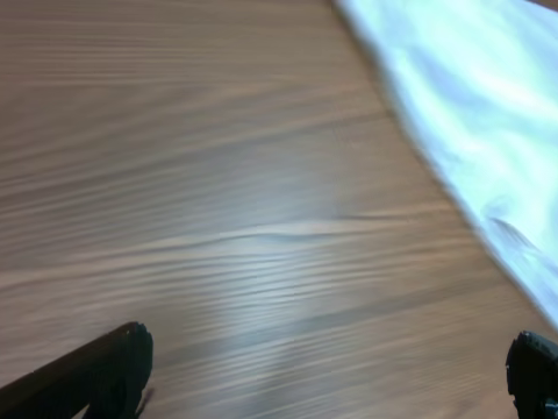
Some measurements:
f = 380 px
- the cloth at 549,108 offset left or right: right 238 mm
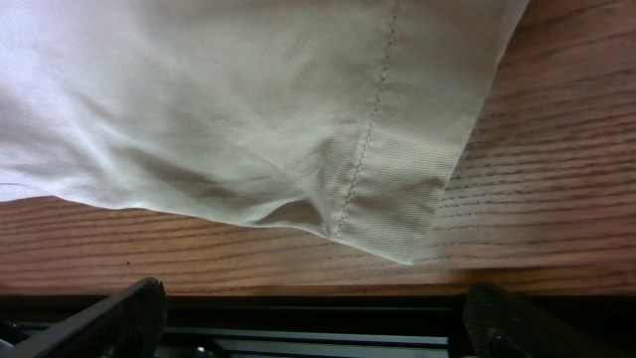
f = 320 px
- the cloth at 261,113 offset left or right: left 17 mm
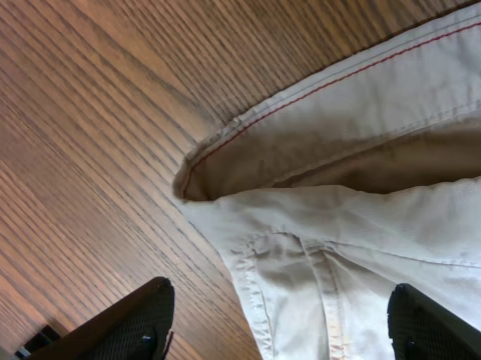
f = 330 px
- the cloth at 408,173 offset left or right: right 58 mm
